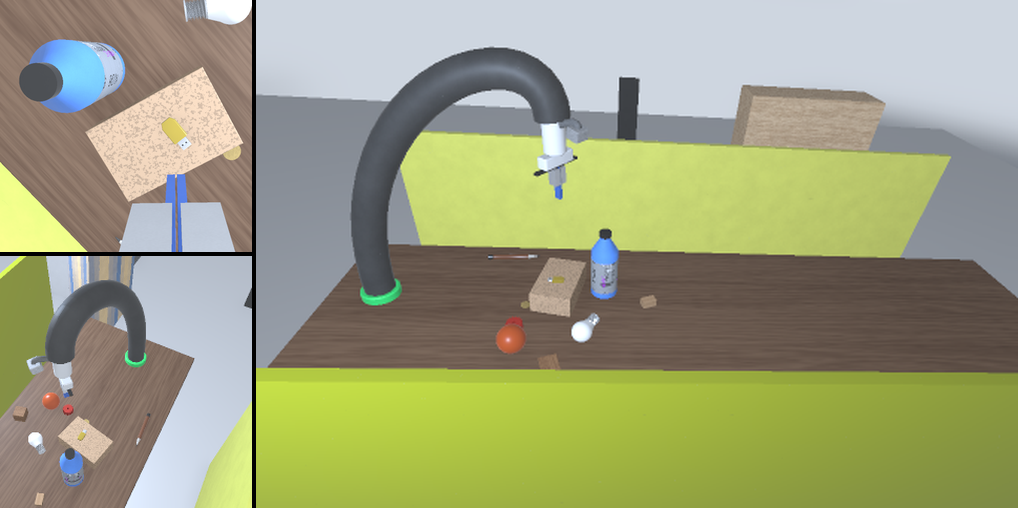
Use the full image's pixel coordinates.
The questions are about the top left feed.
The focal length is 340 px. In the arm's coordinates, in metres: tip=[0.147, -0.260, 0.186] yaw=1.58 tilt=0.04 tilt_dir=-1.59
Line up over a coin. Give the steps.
Coin: pixel (233, 153)
Going straight down, the gripper lands at: (183, 104)
Offset right in the picture ≈ 0.065 m
Offset up in the picture ≈ -0.076 m
Picture right, in the arm's axes = (cos(yaw), sin(yaw)) = (cos(1.58), sin(1.58)) = (-0.009, 1.000)
Picture up, in the arm's axes = (-sin(yaw), cos(yaw)) = (-1.000, -0.009)
Move = offset right × picture right + offset up × picture up = 0.065 × (-0.009, 1.000) + (-0.076) × (-1.000, -0.009) = (0.075, 0.066) m
New position = tip + move = (0.147, -0.260) + (0.075, 0.066) = (0.222, -0.194) m
Length of the move = √(0.075² + 0.066²) = 0.100 m
Lined up to begin with (within 0.02 m)? 0.100 ≥ 0.02, so no
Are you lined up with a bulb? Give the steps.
Bulb: pixel (220, 7)
Going straight down, the gripper lands at: (183, 104)
Offset right in the picture ≈ 0.042 m
Offset up in the picture ≈ 0.108 m
Picture right, in the arm's axes = (cos(yaw), sin(yaw)) = (cos(1.58), sin(1.58)) = (-0.009, 1.000)
Picture up, in the arm's axes = (-sin(yaw), cos(yaw)) = (-1.000, -0.009)
Move = offset right × picture right + offset up × picture up = 0.042 × (-0.009, 1.000) + 0.108 × (-1.000, -0.009) = (-0.108, 0.041) m
New position = tip + move = (0.147, -0.260) + (-0.108, 0.041) = (0.039, -0.219) m
Length of the move = √((-0.108)² + 0.041²) = 0.116 m
Lined up (within 0.02 m)? 0.116 ≥ 0.02, so no
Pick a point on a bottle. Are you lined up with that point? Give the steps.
Bottle: pixel (72, 74)
Going straight down, the gripper lands at: (183, 104)
Offset right in the picture ≈ -0.094 m
Offset up in the picture ≈ 0.042 m
Picture right, in the arm's axes = (cos(yaw), sin(yaw)) = (cos(1.58), sin(1.58)) = (-0.009, 1.000)
Picture up, in the arm's axes = (-sin(yaw), cos(yaw)) = (-1.000, -0.009)
Move = offset right × picture right + offset up × picture up = -0.094 × (-0.009, 1.000) + 0.042 × (-1.000, -0.009) = (-0.041, -0.094) m
New position = tip + move = (0.147, -0.260) + (-0.041, -0.094) = (0.106, -0.354) m
Length of the move = √((-0.041)² + (-0.094)²) = 0.103 m
Lined up (within 0.02 m)? 0.103 ≥ 0.02, so no
